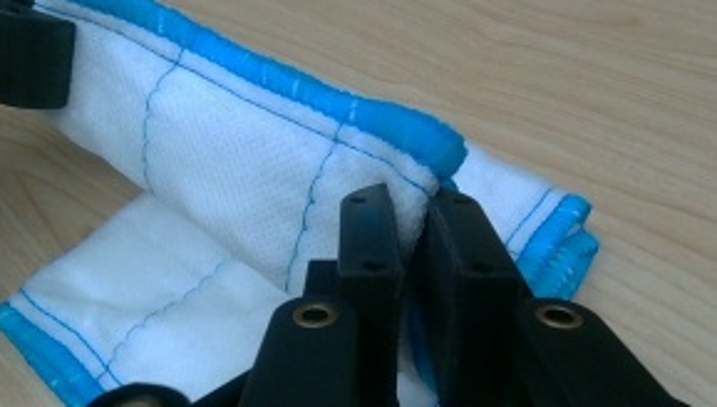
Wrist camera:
**Question:** From the camera, how far is the surface at (217,331)?
**Answer:** The surface at (217,331) sits 16.5 centimetres from the camera.

**Question:** How far off is the surface at (393,259) from whoever took this picture?
**Answer:** The distance between the lens and the surface at (393,259) is 7.6 centimetres.

**Question:** Of the surface at (695,122) and the surface at (636,296), which lies nearer to the camera?
**Answer:** Of the surface at (695,122) and the surface at (636,296), nearest the camera position is the surface at (636,296).

**Question:** What's the depth to the surface at (336,291)?
**Answer:** The range from the camera to the surface at (336,291) is 8.1 centimetres.

**Question:** Does the surface at (685,187) sit beyond the 30 centimetres mark from the camera?
**Answer:** Nope.

**Question:** How far from the camera would you say the surface at (26,227) is?
**Answer:** Measured from the camera, the surface at (26,227) is 20.1 centimetres away.

